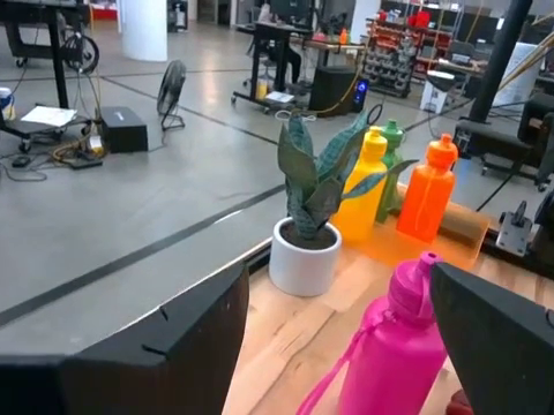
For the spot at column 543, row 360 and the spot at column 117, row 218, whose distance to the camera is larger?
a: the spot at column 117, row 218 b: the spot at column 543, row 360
a
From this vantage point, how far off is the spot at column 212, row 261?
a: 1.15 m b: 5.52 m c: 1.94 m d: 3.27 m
c
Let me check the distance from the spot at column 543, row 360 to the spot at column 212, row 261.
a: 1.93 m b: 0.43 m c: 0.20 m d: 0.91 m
a
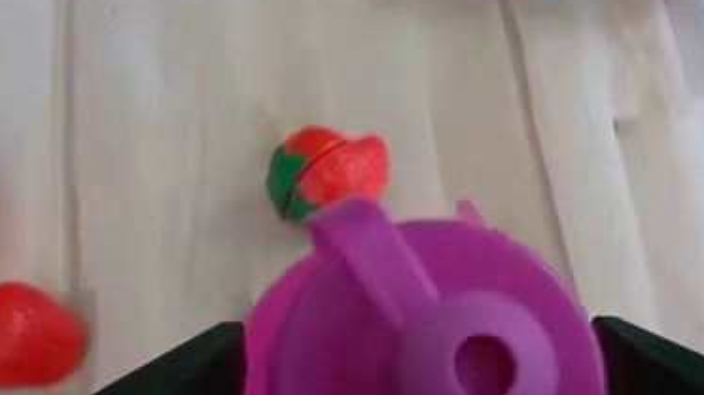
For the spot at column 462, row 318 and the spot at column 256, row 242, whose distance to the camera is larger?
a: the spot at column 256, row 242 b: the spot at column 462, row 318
a
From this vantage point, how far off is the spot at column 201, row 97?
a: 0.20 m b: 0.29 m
b
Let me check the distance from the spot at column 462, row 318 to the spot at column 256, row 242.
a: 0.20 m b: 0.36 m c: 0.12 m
a
